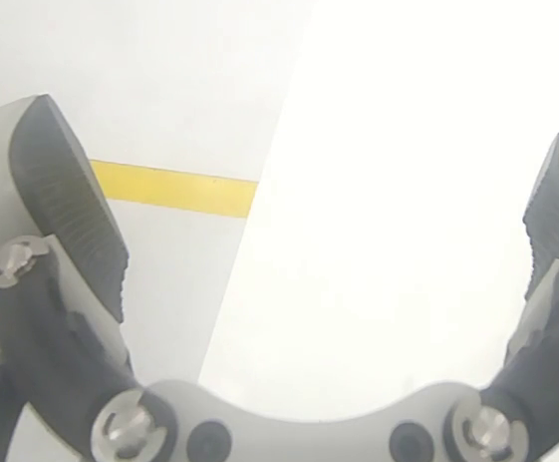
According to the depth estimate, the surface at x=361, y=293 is 29.8cm from the camera.
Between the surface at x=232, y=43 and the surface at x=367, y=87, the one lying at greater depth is the surface at x=232, y=43.
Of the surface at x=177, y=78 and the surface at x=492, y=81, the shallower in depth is the surface at x=492, y=81.
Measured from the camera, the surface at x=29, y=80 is 145.8cm away.
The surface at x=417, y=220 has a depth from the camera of 31.9cm.
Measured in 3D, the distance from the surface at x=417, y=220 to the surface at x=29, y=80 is 150.5cm.
